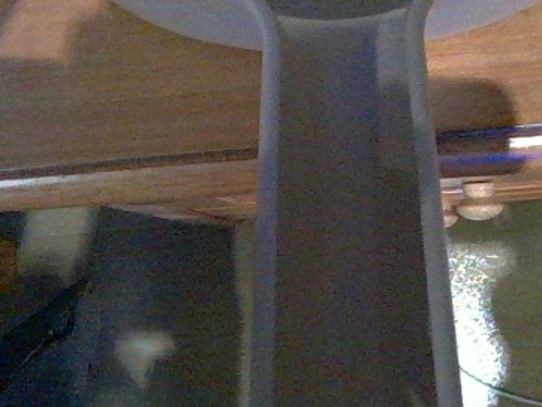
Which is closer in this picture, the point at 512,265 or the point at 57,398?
the point at 57,398

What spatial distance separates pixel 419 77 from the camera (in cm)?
9.8

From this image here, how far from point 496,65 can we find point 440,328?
109 mm

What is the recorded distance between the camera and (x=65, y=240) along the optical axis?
0.731m

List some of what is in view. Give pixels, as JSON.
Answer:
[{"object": "handle", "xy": [351, 308]}]

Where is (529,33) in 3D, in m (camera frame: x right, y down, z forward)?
(0.073, -0.048, 0.165)

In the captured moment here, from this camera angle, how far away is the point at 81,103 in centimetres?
18.3

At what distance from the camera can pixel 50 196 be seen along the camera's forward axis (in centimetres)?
18.5

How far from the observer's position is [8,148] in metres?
0.185

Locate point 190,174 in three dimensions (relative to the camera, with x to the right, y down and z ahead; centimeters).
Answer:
(-2.3, -0.9, 17.6)

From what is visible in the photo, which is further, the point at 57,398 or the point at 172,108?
the point at 172,108

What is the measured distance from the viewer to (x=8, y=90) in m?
0.187

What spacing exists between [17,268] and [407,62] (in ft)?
2.362

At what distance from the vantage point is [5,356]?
82mm

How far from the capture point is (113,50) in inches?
7.19

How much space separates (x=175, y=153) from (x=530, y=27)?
10.7cm

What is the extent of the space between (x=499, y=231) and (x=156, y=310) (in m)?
0.394

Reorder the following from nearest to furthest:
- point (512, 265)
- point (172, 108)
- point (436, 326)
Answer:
point (436, 326) → point (172, 108) → point (512, 265)
